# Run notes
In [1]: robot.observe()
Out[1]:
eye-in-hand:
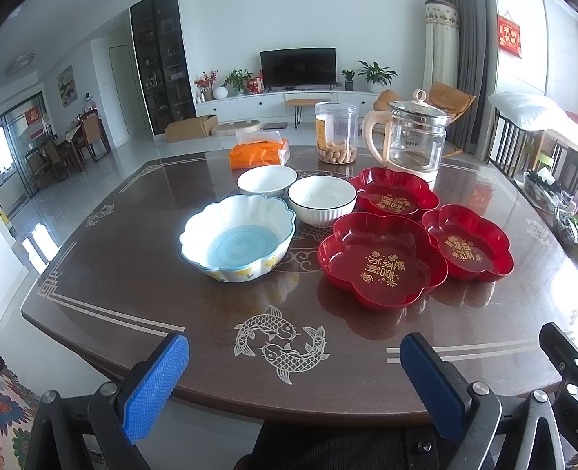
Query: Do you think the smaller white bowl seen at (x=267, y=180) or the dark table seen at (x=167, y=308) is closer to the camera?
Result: the dark table
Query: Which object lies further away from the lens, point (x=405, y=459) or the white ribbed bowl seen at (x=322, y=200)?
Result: the white ribbed bowl seen at (x=322, y=200)
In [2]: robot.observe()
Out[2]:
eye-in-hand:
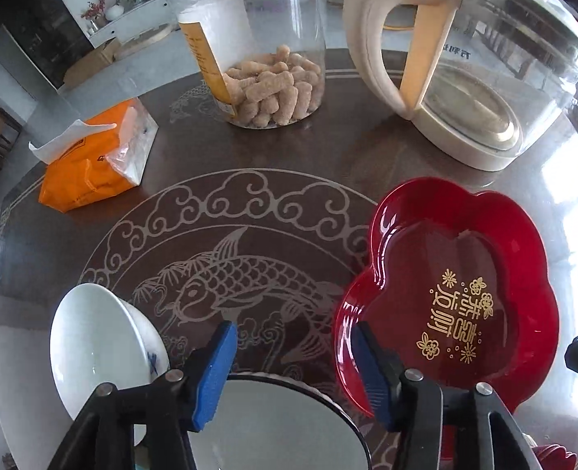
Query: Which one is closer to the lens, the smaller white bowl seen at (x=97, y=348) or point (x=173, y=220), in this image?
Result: the smaller white bowl seen at (x=97, y=348)
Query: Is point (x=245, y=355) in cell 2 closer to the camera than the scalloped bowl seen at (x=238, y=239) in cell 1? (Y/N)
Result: Y
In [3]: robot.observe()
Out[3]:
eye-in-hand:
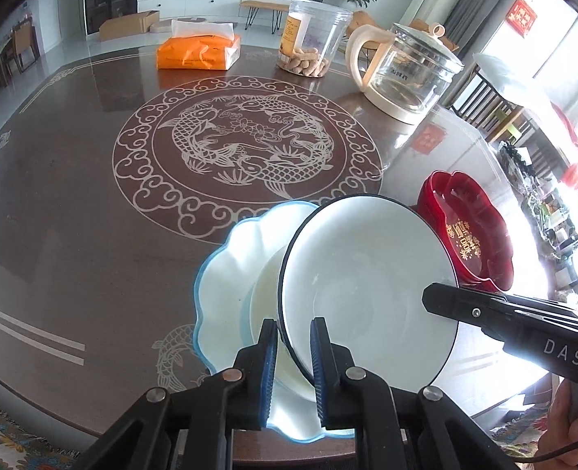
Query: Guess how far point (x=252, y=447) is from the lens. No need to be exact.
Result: 14 cm
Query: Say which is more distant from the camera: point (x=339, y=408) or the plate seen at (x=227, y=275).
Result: the plate seen at (x=227, y=275)
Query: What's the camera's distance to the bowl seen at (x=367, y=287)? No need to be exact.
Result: 15 cm
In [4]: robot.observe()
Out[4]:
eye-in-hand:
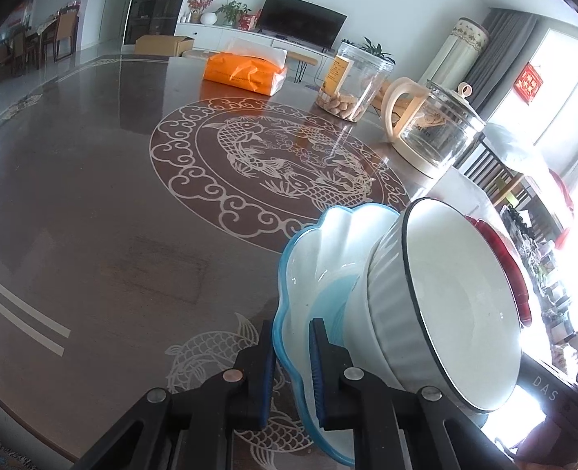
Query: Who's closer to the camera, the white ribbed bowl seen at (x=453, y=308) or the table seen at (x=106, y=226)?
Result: the white ribbed bowl
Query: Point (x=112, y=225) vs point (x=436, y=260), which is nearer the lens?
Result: point (x=436, y=260)
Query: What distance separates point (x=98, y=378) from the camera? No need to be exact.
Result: 10 cm
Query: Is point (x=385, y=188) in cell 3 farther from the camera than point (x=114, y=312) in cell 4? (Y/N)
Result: Y
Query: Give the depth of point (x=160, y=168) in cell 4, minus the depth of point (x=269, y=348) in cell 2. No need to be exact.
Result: 7 cm
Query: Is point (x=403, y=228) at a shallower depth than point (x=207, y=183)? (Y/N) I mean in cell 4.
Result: Y
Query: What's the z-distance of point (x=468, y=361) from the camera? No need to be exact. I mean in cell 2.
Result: 13 cm
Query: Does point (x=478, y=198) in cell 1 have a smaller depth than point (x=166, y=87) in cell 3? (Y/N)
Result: N
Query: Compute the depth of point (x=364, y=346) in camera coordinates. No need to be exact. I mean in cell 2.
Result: 9 cm
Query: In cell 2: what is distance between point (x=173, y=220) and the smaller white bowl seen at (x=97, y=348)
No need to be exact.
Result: 12 cm
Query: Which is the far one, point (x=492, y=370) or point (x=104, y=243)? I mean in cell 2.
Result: point (x=104, y=243)
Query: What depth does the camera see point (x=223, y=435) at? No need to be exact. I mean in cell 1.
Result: 68 cm
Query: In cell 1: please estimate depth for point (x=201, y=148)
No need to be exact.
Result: 245 cm
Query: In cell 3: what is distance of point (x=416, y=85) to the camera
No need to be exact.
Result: 36 cm
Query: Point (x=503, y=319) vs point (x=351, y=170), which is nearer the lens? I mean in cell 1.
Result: point (x=503, y=319)
